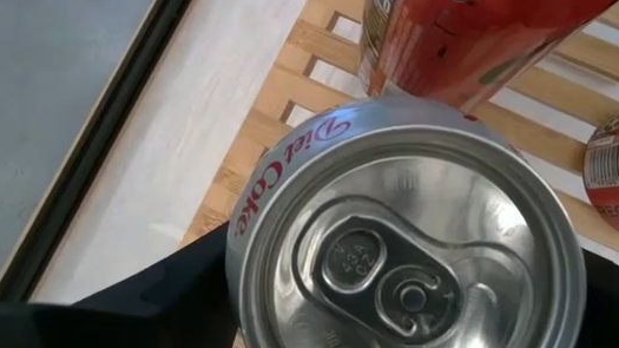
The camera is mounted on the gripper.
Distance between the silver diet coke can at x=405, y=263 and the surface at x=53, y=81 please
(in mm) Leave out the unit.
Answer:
1543
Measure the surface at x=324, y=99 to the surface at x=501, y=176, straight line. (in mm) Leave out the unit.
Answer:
134
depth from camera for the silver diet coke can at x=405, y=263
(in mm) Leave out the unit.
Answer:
66
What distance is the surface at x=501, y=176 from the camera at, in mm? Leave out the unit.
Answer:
65
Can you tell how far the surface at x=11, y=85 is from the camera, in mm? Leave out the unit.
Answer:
1304
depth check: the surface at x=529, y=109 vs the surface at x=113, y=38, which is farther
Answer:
surface at x=113, y=38
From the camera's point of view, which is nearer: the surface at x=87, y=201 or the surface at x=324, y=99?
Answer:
surface at x=324, y=99
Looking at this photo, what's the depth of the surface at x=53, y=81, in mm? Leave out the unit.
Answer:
1292
